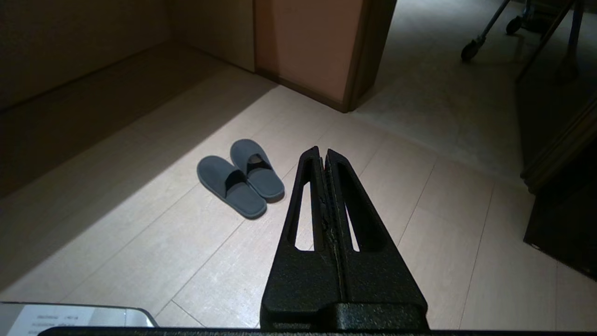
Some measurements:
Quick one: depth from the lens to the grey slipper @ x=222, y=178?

87.8 centimetres

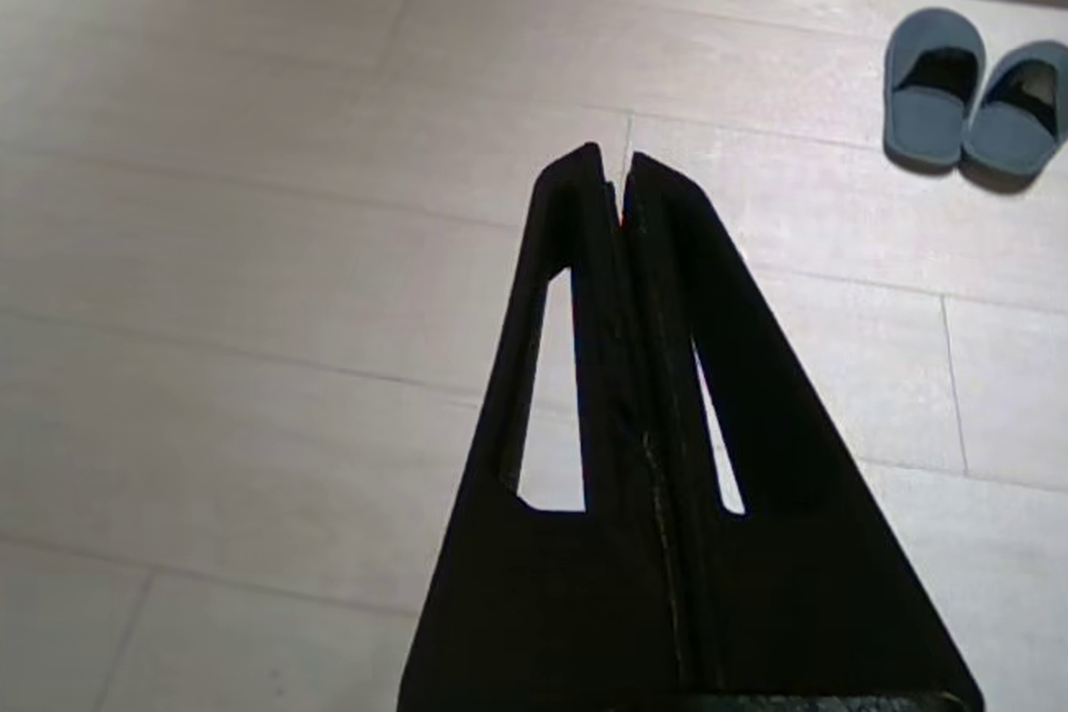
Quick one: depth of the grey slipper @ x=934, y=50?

114.5 centimetres

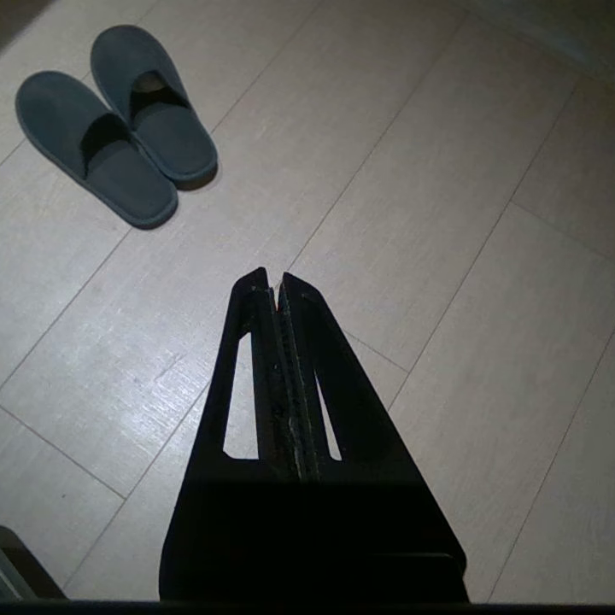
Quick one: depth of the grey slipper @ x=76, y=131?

68.9 centimetres

